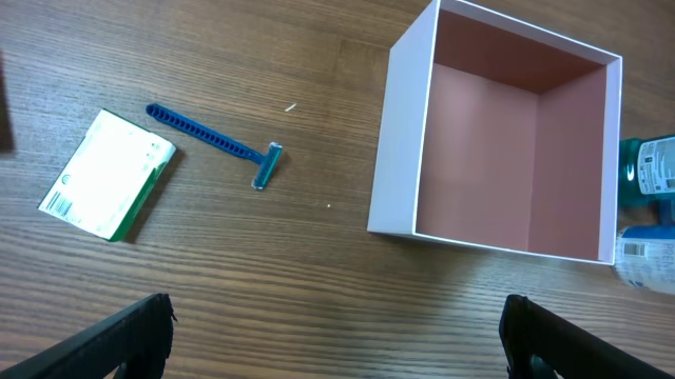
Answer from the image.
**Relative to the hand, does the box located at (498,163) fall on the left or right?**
Right

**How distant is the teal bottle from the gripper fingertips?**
17.1 in

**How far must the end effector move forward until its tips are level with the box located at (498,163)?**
10.9 in

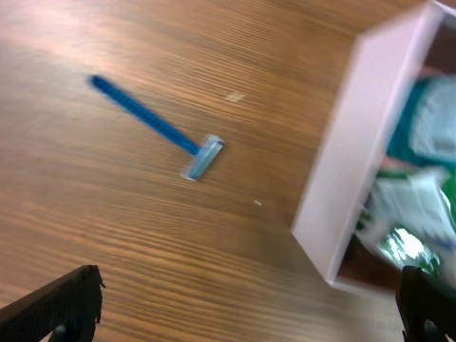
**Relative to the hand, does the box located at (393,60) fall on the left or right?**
Right

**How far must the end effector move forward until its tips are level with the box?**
5.8 in

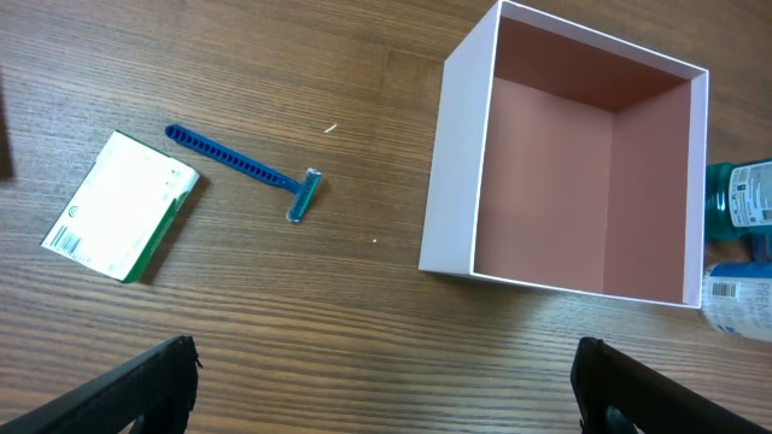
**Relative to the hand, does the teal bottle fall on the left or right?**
Right

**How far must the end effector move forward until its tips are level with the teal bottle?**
10.7 in

